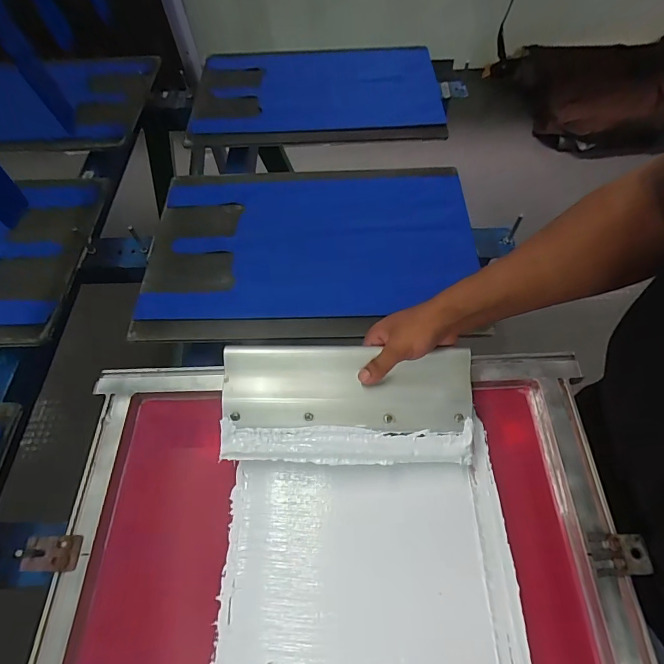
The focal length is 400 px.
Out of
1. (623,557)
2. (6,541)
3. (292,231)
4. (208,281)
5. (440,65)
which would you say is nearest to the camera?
(623,557)

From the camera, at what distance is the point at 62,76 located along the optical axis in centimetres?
86.7

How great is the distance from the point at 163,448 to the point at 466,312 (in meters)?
0.437

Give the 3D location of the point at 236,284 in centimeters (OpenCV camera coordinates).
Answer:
(-17.1, -8.5, 71.7)

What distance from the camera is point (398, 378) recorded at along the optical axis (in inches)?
18.71

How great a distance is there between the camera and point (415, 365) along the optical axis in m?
0.472

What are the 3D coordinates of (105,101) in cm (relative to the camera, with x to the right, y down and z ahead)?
(-53.8, -54.6, 94.9)

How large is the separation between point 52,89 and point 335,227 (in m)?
0.490

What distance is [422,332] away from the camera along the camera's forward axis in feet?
1.505

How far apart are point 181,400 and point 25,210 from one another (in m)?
0.349

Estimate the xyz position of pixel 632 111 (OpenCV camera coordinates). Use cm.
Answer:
(152.8, -112.0, 203.6)

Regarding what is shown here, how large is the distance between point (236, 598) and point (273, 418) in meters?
0.207

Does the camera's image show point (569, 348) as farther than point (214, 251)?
No

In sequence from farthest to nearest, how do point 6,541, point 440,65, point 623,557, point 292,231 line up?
point 440,65 > point 292,231 > point 6,541 > point 623,557

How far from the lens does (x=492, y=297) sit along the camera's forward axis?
450 millimetres

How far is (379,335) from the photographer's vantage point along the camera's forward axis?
49.7 cm

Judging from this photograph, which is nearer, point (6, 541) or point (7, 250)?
point (6, 541)

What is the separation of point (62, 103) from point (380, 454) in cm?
71.3

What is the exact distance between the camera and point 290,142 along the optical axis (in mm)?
902

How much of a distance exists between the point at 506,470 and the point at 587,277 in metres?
0.266

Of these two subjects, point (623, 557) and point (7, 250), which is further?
point (7, 250)

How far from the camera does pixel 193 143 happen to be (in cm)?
88.7

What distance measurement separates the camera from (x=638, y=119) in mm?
2031
